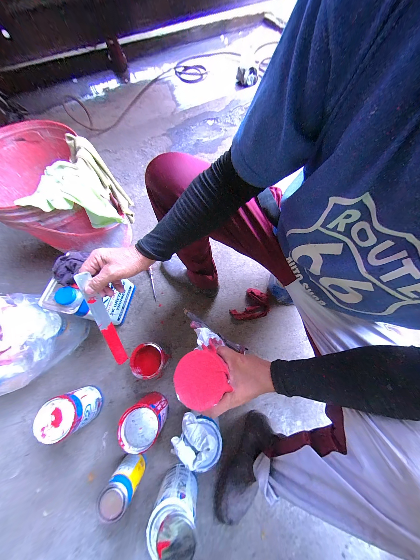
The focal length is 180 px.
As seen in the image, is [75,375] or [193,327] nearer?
[193,327]

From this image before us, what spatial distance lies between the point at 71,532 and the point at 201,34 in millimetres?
3359

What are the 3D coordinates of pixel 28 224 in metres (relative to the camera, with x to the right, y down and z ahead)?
(-0.468, -0.144, 0.455)

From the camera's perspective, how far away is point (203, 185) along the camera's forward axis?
0.295m

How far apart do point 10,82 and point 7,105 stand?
6.10 inches

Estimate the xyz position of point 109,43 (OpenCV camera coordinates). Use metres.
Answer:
(-0.685, -1.602, 1.198)

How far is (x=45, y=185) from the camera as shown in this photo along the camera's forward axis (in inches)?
16.16

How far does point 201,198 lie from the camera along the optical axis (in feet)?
0.977

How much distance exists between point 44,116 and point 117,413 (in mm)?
1973

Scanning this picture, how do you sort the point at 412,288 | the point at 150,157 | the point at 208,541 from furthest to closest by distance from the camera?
the point at 150,157, the point at 208,541, the point at 412,288

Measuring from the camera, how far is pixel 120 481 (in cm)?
43.1

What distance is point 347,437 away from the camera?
28.2 centimetres

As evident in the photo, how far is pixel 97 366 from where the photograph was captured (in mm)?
620

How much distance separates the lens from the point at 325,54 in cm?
12.9

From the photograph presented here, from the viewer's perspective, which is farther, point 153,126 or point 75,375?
point 153,126

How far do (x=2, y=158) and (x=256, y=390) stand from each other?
90.7 centimetres

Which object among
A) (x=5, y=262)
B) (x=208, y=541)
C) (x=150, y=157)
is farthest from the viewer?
(x=150, y=157)

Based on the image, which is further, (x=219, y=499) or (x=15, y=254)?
(x=15, y=254)

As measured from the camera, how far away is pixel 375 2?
103 mm

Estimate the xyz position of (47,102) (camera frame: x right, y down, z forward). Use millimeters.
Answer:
(-1114, -1214, 1206)

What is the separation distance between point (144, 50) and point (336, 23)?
2.397 m

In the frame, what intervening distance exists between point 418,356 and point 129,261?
1.528 ft

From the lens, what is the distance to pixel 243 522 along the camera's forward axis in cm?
48.4
